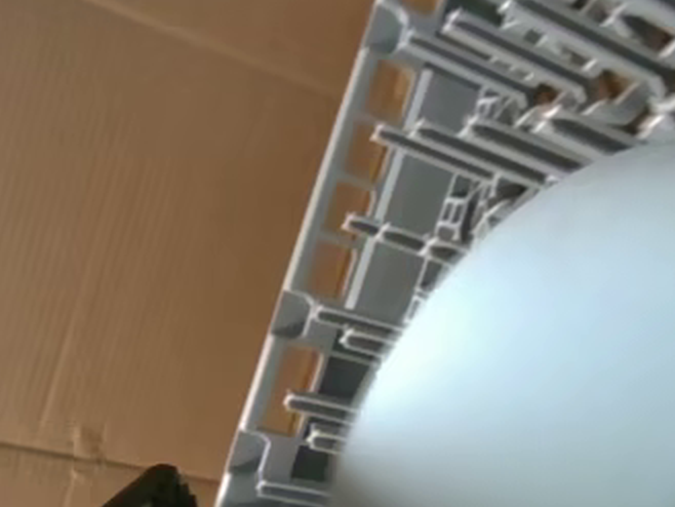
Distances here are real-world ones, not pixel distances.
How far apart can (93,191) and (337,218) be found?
248 millimetres

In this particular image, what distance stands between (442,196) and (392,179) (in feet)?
0.117

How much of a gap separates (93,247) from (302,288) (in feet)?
0.777

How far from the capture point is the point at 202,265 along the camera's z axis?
59.5cm

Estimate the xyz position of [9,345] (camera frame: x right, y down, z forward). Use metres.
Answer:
(-0.277, 0.078, 0.560)

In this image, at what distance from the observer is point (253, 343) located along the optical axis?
0.618 meters

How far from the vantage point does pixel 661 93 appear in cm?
27.8

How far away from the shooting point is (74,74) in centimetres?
54.2

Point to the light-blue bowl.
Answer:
(663,368)

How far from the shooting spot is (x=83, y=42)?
1.772 ft

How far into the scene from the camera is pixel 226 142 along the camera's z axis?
58.5 cm

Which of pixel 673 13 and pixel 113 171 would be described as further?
pixel 113 171

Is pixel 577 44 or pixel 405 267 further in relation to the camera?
pixel 405 267

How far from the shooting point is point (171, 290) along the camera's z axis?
590mm

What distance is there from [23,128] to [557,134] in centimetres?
43.3

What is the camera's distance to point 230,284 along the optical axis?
1.982 ft

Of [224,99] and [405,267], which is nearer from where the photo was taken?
[405,267]

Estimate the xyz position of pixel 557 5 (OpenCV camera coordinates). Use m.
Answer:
(0.088, -0.099, 0.267)
